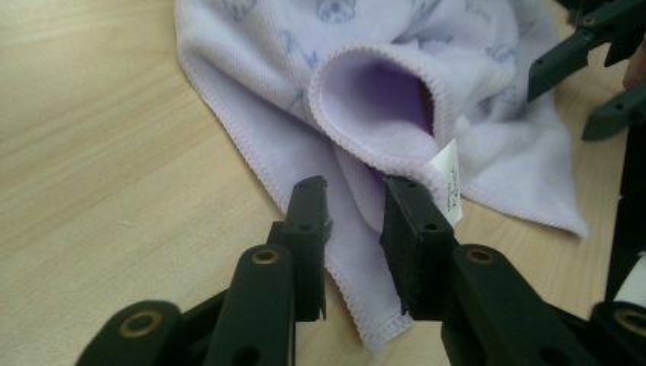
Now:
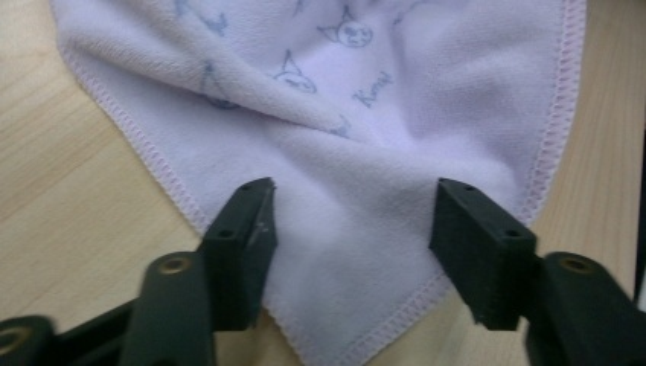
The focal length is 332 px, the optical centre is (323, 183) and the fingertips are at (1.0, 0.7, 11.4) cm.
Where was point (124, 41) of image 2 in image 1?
[237, 58]
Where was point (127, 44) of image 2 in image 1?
[239, 61]
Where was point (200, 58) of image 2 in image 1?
[295, 86]
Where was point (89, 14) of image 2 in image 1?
[211, 30]
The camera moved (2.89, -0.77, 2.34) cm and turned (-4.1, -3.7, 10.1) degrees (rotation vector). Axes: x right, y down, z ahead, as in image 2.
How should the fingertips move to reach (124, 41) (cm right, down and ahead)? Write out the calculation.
Same point in image 1: (237, 58)
Lens distortion: small
Without the rotation = (237, 58) rotated by (4.1, 3.7, -10.1) degrees = (235, 48)
Shift in x = 235 − 124 = 111 px
Pixels from centre = 235 − 323 = -88 px
Depth = (focal length × move right − pixels from centre × move ahead) / shift = (332 × 2.89 − (-88) × 2.34) / 111 = (959.48 − (-205.92)) / 111 = 1165.4 / 111 = 10.5 cm
Right of the camera = (x − centre x) × depth / focal length = (124 − 323) × 10.5 / 332 = -6.3 cm
Down from the camera = (y − centre y) × depth / focal length = (41 − 183) × 10.5 / 332 = -4.5 cm
Offset = (right, down, depth) − fingertips = (-6.3, -4.5, 10.5) − (1.0, 0.7, 11.4) = (-7.3, -5.2, -0.9) cm
Would closing now pinch that exact spot? no
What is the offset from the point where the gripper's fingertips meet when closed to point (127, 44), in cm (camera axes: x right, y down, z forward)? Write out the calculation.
Same point in image 1: (239, 61)
Lens distortion: small
Without the rotation = (239, 61) rotated by (4.1, 3.7, -10.1) degrees = (237, 51)
Shift in x = 237 − 127 = 110 px
Pixels from centre = 237 − 323 = -86 px
Depth = (focal length × move right − pixels from centre × move ahead) / shift = (332 × 2.89 − (-86) × 2.34) / 110 = (959.48 − (-201.24)) / 110 = 1160.72 / 110 = 10.6 cm
Right of the camera = (x − centre x) × depth / focal length = (127 − 323) × 10.6 / 332 = -6.3 cm
Down from the camera = (y − centre y) × depth / focal length = (44 − 183) × 10.6 / 332 = -4.4 cm
Offset = (right, down, depth) − fingertips = (-6.3, -4.4, 10.6) − (1.0, 0.7, 11.4) = (-7.3, -5.1, -0.8) cm
Would closing now pinch that exact spot? no
